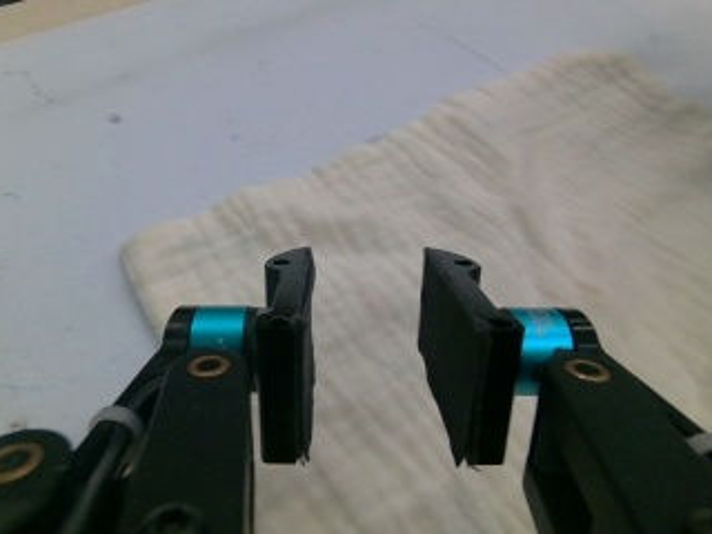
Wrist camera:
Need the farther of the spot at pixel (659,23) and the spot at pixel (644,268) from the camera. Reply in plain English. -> The spot at pixel (659,23) is further.
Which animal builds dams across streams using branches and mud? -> The beaver
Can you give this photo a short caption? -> Open gripper above a cream cloth
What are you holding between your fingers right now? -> Nothing, the gripper is empty
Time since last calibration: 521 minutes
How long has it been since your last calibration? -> It has been 521 minutes since the last calibration.
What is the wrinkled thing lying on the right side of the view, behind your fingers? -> It is a cream-coloured piece of cloth.
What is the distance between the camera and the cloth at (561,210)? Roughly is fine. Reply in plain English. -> I'd say 22 centimetres.
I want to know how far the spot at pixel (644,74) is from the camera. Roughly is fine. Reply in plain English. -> Depth: 29 centimetres.
